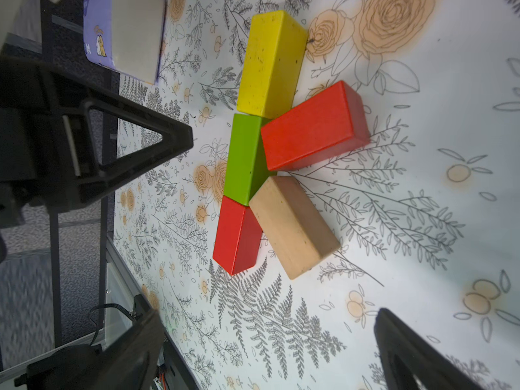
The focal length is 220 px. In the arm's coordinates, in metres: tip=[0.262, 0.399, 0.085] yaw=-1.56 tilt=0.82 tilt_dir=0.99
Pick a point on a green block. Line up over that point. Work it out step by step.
Green block: at (248, 174)
Spot straight below the gripper: (338, 271)
Error right in the image: about -0.056 m
Error up in the image: about 0.063 m
Image right, in the arm's axes = (cos(yaw), sin(yaw)) = (cos(-1.56), sin(-1.56)) = (0.011, -1.000)
Image up, in the arm's axes = (-sin(yaw), cos(yaw)) = (1.000, 0.011)
Move = error right * image right + error up * image up = -0.056 * (0.011, -1.000) + 0.063 * (1.000, 0.011) = (0.062, 0.057) m
New position = tip + move = (0.262, 0.399) + (0.062, 0.057) = (0.324, 0.456) m
Length of the move = sqrt(0.062^2 + 0.057^2) = 0.084 m
Lined up before moving (within 0.02 m)? 0.084 >= 0.02, so no
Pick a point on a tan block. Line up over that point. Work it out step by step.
Tan block: at (302, 240)
Spot straight below the gripper: (338, 271)
Error right in the image: about -0.010 m
Error up in the image: about 0.024 m
Image right, in the arm's axes = (cos(yaw), sin(yaw)) = (cos(-1.56), sin(-1.56)) = (0.011, -1.000)
Image up, in the arm's axes = (-sin(yaw), cos(yaw)) = (1.000, 0.011)
Move = error right * image right + error up * image up = -0.010 * (0.011, -1.000) + 0.024 * (1.000, 0.011) = (0.024, 0.010) m
New position = tip + move = (0.262, 0.399) + (0.024, 0.010) = (0.286, 0.409) m
Length of the move = sqrt(0.024^2 + 0.010^2) = 0.026 m
Lined up before moving (within 0.02 m)? 0.026 >= 0.02, so no
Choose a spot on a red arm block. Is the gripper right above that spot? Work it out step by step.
Red arm block: at (240, 232)
Spot straight below the gripper: (338, 271)
Error right in the image: about -0.067 m
Error up in the image: about 0.021 m
Image right, in the arm's axes = (cos(yaw), sin(yaw)) = (cos(-1.56), sin(-1.56)) = (0.011, -1.000)
Image up, in the arm's axes = (-sin(yaw), cos(yaw)) = (1.000, 0.011)
Move = error right * image right + error up * image up = -0.067 * (0.011, -1.000) + 0.021 * (1.000, 0.011) = (0.020, 0.067) m
New position = tip + move = (0.262, 0.399) + (0.020, 0.067) = (0.282, 0.466) m
Length of the move = sqrt(0.020^2 + 0.067^2) = 0.070 m
Lined up (within 0.02 m)? 0.070 >= 0.02, so no
